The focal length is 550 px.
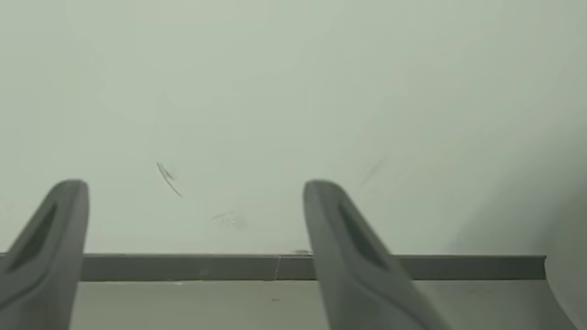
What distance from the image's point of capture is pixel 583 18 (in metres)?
0.623

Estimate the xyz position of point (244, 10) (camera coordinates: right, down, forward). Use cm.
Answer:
(-4.9, -15.6, 54.8)

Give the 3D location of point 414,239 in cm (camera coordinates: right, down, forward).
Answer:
(15.9, 9.9, 77.7)

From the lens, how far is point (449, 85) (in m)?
0.643

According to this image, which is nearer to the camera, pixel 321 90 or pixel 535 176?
pixel 321 90

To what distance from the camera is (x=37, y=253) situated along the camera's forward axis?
8.4 centimetres

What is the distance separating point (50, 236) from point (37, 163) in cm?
57.9

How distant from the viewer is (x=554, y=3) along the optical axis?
60.6cm

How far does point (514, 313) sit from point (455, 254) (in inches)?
4.20

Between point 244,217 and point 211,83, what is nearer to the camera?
point 211,83

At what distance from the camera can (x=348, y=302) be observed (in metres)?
0.087

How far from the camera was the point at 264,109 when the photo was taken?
0.620 meters

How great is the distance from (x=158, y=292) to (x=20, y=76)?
1.101 feet

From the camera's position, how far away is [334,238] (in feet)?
0.305

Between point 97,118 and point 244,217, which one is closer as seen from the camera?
point 97,118

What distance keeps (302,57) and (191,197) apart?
0.735ft

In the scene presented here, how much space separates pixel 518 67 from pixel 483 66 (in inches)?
1.59

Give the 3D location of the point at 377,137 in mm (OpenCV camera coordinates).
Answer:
(96, -32, 669)

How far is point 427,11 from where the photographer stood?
58.5 centimetres

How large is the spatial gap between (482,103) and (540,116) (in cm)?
7.9

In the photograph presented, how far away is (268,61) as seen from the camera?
23.06 inches
